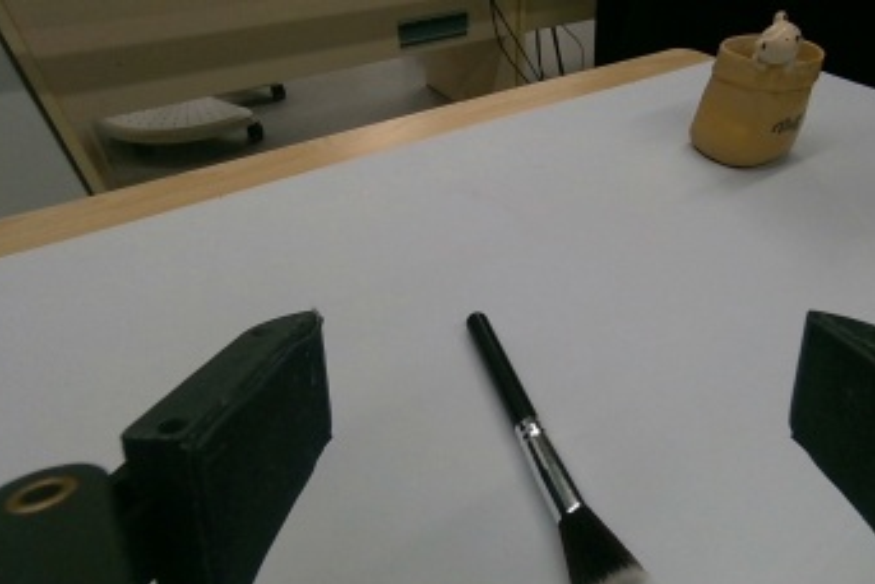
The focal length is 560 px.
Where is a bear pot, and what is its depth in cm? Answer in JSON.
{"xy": [753, 103], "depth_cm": 39.5}
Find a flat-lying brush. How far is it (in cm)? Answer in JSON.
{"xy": [542, 460], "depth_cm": 22.5}
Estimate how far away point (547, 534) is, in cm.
20.9
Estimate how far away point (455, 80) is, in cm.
199.7
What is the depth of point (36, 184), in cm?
116.5
